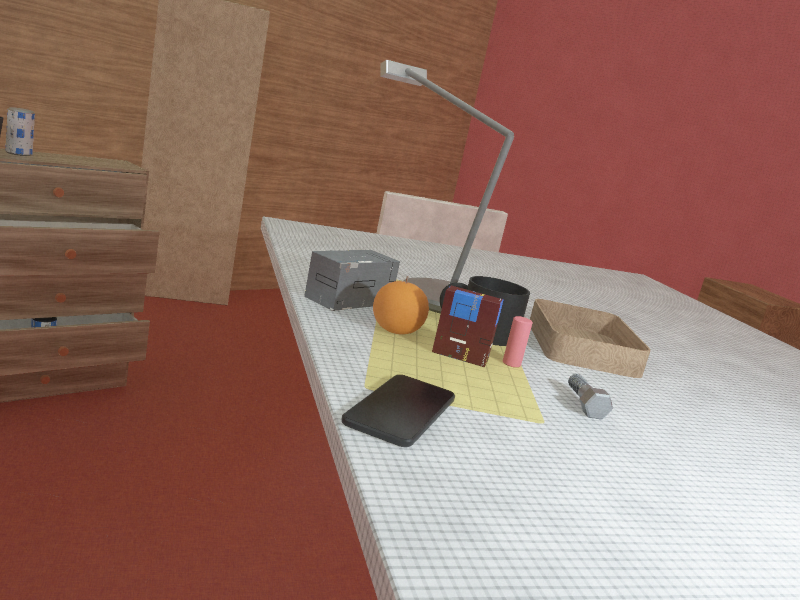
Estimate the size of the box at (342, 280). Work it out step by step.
True span ≈ 13.8 cm
Edges: (307, 280), (395, 280)
Apparent span = 395 − 307 = 88 px
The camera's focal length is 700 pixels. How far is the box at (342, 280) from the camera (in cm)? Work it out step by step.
Depth = focal length × true span ÷ apparent span = 700 × 13.8 ÷ 88 = 109.8 cm
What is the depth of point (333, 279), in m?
0.995
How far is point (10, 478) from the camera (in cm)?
171.0
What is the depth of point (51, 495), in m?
1.679
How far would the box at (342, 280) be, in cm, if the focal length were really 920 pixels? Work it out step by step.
Depth = focal length × true span ÷ apparent span = 920 × 13.8 ÷ 88 = 144.3 cm
